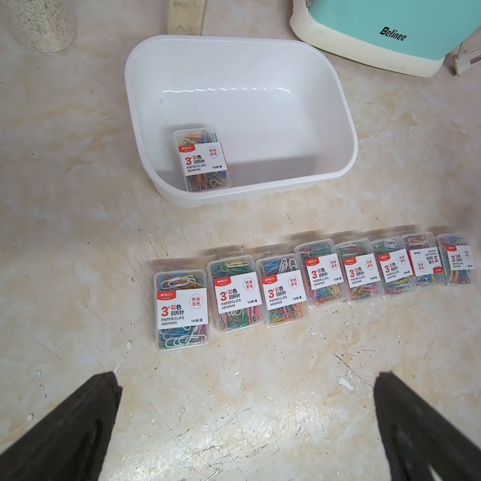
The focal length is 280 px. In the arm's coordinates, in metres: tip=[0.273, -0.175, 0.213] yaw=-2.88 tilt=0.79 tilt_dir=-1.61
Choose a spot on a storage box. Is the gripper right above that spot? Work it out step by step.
Storage box: pixel (351, 137)
Spot straight below the gripper: (183, 345)
Gap right in the image ≈ 0.173 m
Gap up in the image ≈ 0.210 m
Image right, in the arm's axes = (cos(yaw), sin(yaw)) = (cos(-2.88), sin(-2.88)) = (-0.966, -0.259)
Image up, in the arm's axes = (-sin(yaw), cos(yaw)) = (0.259, -0.966)
Move = gap right × image right + gap up × image up = 0.173 × (-0.966, -0.259) + 0.210 × (0.259, -0.966) = (-0.113, -0.248) m
New position = tip + move = (0.273, -0.175) + (-0.113, -0.248) = (0.160, -0.423) m
Distance to move = √((-0.113)² + (-0.248)²) = 0.273 m
Lined up (within 0.02 m)? 0.273 ≥ 0.02, so no
